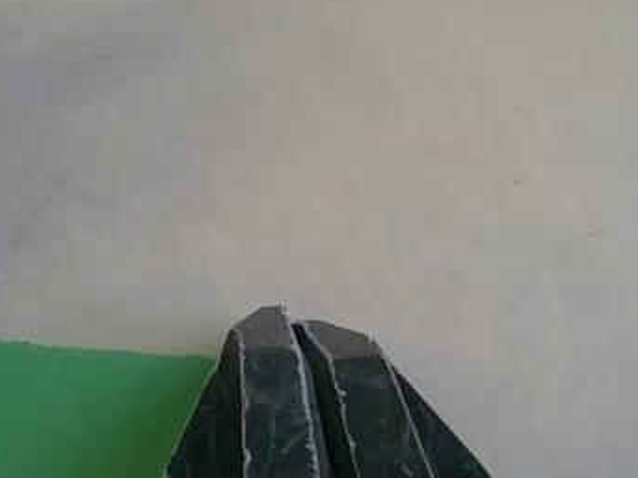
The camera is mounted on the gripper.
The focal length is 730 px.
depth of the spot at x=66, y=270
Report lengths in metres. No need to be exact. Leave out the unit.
0.11
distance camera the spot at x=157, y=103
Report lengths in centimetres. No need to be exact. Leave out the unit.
14
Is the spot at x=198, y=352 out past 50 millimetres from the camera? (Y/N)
Y
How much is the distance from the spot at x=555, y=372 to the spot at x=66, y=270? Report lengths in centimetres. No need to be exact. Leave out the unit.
8
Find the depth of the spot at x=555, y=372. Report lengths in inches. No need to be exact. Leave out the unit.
4
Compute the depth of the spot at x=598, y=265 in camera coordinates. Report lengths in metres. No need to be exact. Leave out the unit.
0.12
